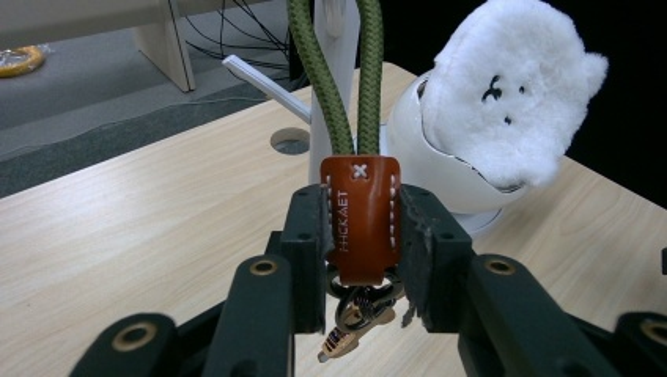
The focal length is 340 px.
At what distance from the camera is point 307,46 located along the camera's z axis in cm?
9.4

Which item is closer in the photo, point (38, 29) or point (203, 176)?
point (203, 176)

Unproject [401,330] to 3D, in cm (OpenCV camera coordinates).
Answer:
(4.9, 10.3, 24.7)

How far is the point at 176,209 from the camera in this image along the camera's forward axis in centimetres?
30.3

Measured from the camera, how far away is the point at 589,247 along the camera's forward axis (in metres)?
0.320

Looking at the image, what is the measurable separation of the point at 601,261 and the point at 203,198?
37.0cm

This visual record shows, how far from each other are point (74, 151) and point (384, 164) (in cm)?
147.2

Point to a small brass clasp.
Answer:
[351, 325]

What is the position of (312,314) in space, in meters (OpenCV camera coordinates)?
(-0.005, 0.028, 0.074)

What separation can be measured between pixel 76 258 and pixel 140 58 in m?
1.777

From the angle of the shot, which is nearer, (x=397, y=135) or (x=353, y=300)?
(x=353, y=300)

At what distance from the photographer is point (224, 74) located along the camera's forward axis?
1.649 metres

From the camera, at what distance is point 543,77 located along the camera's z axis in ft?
0.861

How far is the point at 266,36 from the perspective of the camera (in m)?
1.891

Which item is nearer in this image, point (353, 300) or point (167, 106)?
point (353, 300)

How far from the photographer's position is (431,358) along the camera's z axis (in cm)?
23.5

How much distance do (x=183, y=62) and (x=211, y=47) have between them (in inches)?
16.04

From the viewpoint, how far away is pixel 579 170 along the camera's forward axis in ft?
1.318
